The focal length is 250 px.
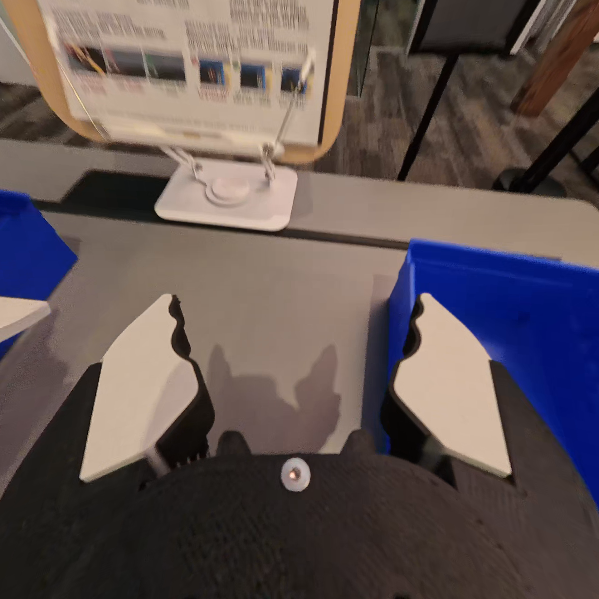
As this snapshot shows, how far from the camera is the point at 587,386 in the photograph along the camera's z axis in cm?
26.1

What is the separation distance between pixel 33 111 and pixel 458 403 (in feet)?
10.69

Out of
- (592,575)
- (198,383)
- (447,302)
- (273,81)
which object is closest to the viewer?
(592,575)

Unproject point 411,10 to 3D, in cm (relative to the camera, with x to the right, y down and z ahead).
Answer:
(166.5, -430.7, 374.1)

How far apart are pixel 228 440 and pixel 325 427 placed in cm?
23.7

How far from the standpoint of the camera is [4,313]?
11.2cm

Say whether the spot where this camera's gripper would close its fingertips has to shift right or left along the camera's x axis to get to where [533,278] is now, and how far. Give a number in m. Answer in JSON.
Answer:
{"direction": "right", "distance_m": 0.255}

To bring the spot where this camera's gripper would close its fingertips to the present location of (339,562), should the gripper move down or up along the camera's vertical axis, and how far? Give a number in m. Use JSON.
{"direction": "down", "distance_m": 0.048}

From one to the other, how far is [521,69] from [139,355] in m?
4.29

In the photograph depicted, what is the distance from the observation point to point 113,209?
42.1 centimetres

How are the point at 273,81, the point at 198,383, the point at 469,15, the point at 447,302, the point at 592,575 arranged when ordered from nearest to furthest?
the point at 592,575 → the point at 198,383 → the point at 273,81 → the point at 447,302 → the point at 469,15

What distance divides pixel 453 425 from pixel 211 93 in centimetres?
34.9

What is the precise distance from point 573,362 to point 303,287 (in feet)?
1.05

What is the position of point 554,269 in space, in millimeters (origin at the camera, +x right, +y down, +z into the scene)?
(264, -31, 260)

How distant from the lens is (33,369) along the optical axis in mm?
287

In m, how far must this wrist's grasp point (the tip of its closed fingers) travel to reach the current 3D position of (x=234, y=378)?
0.19

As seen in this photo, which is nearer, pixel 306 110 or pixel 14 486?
pixel 14 486

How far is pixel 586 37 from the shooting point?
1.69 m

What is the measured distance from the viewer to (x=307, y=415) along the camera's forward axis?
273mm

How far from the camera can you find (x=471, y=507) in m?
0.05

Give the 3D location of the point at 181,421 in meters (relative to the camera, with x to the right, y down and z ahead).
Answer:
(-0.030, 0.031, 0.064)

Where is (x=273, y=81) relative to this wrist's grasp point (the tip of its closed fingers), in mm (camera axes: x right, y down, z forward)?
(-25, -216, 111)

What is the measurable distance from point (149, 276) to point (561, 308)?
531mm

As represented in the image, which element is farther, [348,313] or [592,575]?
[348,313]

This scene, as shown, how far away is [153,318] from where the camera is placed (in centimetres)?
10.1

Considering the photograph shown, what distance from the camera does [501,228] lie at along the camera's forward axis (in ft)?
1.40

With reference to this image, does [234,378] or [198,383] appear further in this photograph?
[234,378]
